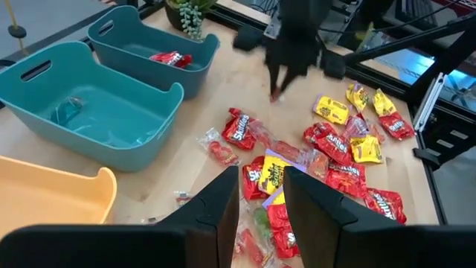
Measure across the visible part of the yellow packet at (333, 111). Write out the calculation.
Physical size ≈ 7.7 cm
Edges: (315, 103), (347, 117)
Size in pixels = √((347 − 315)² + (117 − 103)²) = 35 px
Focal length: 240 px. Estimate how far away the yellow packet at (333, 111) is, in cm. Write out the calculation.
Depth = focal length × physical size ÷ size in pixels = 240 × 7.7 ÷ 35 = 52.8 cm
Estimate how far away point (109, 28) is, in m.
0.435
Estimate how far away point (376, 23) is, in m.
0.960
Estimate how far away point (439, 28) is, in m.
0.538
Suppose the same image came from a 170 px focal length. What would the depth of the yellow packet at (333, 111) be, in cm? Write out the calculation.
Depth = focal length × physical size ÷ size in pixels = 170 × 7.7 ÷ 35 = 37.4 cm
